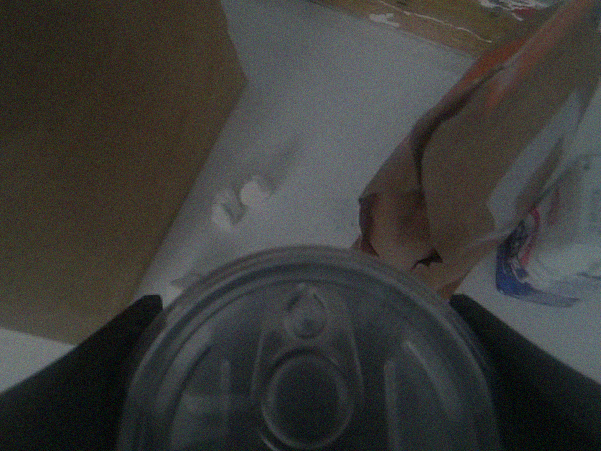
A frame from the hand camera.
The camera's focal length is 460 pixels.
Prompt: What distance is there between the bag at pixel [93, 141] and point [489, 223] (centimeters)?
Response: distance from the bag at pixel [93, 141] to point [489, 223] is roughly 16.1 cm

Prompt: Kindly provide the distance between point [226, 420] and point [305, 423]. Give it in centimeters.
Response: Going straight from point [226, 420] to point [305, 423] covers 1.5 cm.

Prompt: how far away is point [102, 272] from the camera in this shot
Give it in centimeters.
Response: The camera sees point [102, 272] at a depth of 23.9 cm.

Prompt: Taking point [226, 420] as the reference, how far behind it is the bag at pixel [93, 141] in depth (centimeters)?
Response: The bag at pixel [93, 141] is farther from the camera than point [226, 420] by 9.8 cm.

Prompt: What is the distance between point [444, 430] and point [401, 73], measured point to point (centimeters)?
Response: The vector from point [444, 430] to point [401, 73] has a length of 29.0 cm.

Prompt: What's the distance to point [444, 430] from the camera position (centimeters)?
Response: The estimated depth of point [444, 430] from the camera is 8.6 cm.

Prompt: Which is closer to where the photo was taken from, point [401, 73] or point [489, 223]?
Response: Looking at point [401, 73] and point [489, 223], what sits nearer the lens is point [489, 223].

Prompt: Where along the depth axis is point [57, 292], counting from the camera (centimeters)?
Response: In this image, the depth of point [57, 292] is roughly 20.8 cm.

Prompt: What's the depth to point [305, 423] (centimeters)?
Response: The camera's distance to point [305, 423] comes out to 8.8 cm.

